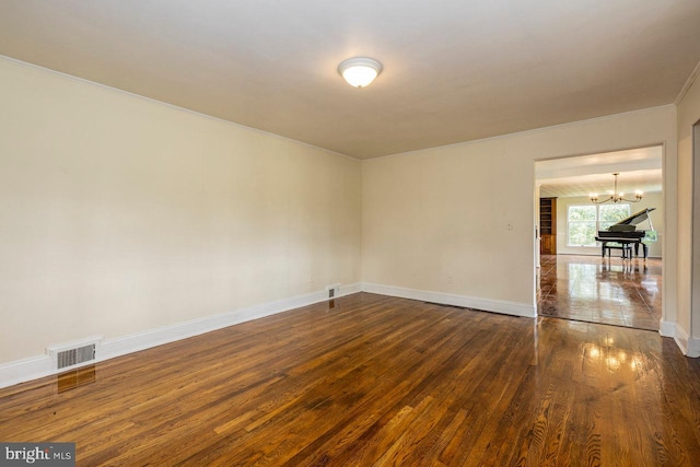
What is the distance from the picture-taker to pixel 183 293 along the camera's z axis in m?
3.54

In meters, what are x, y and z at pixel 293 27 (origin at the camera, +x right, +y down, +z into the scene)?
(-0.37, -1.35, 2.09)

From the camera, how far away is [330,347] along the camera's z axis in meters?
3.24

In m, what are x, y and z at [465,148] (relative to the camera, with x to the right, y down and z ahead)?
(1.77, -1.31, 4.88)

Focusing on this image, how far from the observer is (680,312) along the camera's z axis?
3.27 meters

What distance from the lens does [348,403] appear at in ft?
7.25

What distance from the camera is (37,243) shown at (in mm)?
2623

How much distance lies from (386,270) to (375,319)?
5.61 feet

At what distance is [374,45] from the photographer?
2289 mm

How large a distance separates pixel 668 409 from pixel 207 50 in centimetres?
406

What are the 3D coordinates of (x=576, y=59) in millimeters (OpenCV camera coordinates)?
(1769, -1356, 2484)

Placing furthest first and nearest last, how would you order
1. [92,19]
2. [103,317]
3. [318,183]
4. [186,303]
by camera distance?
[318,183]
[186,303]
[103,317]
[92,19]

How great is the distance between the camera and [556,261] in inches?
428

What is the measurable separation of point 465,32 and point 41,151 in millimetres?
3426

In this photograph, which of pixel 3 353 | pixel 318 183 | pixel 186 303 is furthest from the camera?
pixel 318 183

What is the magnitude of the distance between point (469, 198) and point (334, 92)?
9.20 ft

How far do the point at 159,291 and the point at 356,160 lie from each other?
3.94m

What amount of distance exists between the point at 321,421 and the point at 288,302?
279 cm

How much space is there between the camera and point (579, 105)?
3.41 meters

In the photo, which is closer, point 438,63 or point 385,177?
point 438,63

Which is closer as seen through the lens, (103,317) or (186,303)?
(103,317)

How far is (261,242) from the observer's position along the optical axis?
14.3ft

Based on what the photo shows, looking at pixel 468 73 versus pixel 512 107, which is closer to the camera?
pixel 468 73
